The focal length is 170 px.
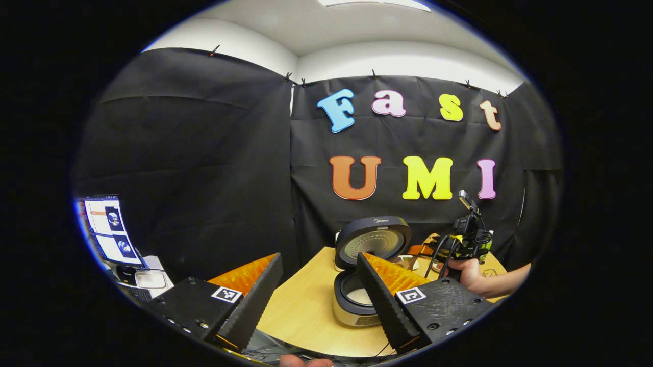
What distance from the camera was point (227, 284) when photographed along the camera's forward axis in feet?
0.250

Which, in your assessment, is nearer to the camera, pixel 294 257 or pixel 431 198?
pixel 431 198

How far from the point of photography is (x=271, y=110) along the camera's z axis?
92.7cm

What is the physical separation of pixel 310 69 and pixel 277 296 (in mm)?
2114

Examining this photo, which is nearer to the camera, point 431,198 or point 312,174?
point 431,198

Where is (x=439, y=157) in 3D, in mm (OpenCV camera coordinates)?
(689, -195, 800)

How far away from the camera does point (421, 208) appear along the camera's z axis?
0.846 meters

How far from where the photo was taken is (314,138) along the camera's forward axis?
106.2 cm

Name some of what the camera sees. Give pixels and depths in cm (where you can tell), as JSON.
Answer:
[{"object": "wooden table", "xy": [306, 306], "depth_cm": 40.8}, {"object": "lit screen", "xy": [107, 229]}, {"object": "rice cooker", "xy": [357, 306], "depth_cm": 30.7}]

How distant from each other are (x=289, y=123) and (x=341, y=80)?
21.21 inches

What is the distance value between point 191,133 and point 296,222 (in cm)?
91.4

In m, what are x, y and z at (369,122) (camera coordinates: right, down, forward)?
(0.276, -0.462, 0.938)

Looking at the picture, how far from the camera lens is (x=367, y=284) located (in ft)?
0.365

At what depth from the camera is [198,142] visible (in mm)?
589

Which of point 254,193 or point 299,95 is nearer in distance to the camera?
point 254,193

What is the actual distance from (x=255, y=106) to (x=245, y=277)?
41.02 inches

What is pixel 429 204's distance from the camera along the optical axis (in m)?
0.825

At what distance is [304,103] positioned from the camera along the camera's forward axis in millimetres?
1064
